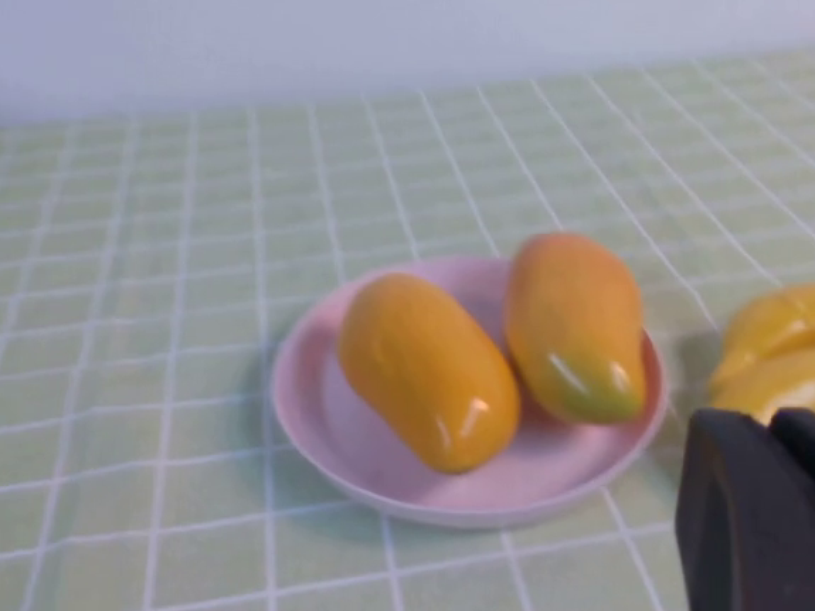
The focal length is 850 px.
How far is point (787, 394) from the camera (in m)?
0.364
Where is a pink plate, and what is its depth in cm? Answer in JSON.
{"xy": [554, 462], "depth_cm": 38.3}
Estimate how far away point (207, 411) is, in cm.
42.7
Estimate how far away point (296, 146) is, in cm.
67.1
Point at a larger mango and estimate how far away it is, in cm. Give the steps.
Location: (417, 356)
Endpoints: (381, 416), (478, 325)
Size in the image = √((478 - 381)² + (416 - 325)²) = 133 px
Physical size ≈ 6.0 cm
Depth = focal length × physical size / size in the image = 850 × 6.0 / 133 = 38.3 cm
